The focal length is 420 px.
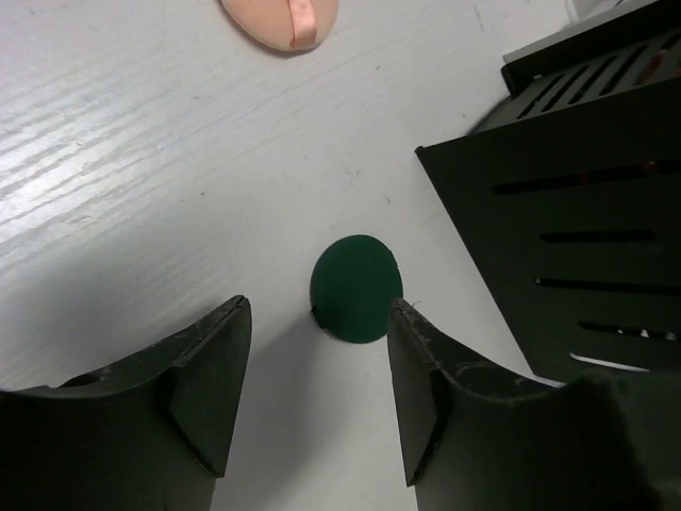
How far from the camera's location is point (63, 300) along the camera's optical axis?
0.140 metres

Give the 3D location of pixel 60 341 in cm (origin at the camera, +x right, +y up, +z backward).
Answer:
(-9.2, -2.8, -14.0)

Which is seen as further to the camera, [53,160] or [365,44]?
[365,44]

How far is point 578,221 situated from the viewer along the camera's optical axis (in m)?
0.189

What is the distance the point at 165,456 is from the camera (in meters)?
0.078

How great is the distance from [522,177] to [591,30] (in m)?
0.106

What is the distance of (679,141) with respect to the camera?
142 millimetres

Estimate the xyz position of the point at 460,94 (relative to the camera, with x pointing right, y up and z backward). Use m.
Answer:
(0.077, 0.100, -0.250)

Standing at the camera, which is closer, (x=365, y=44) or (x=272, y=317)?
(x=272, y=317)

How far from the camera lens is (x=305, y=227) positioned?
19.2 cm

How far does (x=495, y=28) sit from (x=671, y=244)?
0.587 feet

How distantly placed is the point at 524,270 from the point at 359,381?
112mm

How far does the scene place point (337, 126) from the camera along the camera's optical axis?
0.661 ft

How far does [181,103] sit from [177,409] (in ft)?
0.401

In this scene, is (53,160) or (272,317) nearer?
(53,160)

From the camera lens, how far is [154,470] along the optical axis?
0.243 ft

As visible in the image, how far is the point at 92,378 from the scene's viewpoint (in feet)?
0.251

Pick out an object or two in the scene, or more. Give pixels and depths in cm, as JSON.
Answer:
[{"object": "dark green round disc", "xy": [356, 289], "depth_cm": 20.3}, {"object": "peach-pink disc", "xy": [282, 19], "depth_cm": 17.2}]
